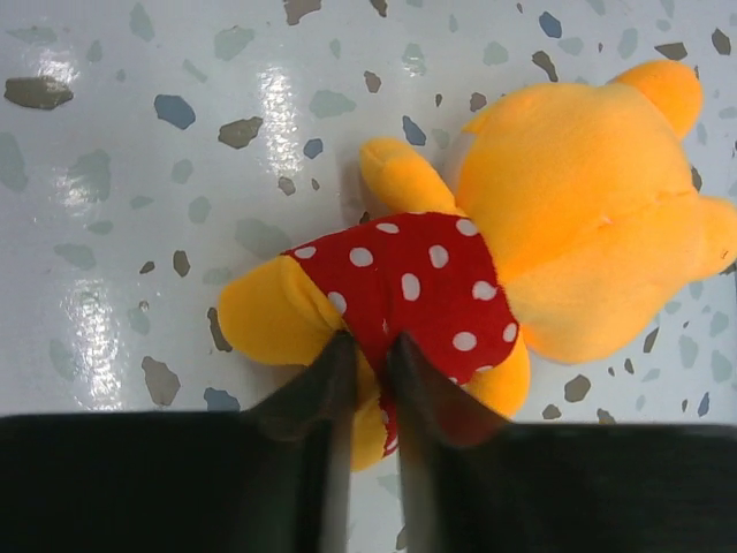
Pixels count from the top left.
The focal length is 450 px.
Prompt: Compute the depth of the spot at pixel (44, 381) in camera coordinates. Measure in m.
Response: 0.165

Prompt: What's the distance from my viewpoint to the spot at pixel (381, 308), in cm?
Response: 14.0

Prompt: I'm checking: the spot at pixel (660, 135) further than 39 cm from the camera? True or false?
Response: false

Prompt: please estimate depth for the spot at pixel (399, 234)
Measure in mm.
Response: 154

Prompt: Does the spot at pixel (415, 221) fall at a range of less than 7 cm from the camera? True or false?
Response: false

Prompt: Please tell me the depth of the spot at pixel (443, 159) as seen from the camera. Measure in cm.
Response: 21.9

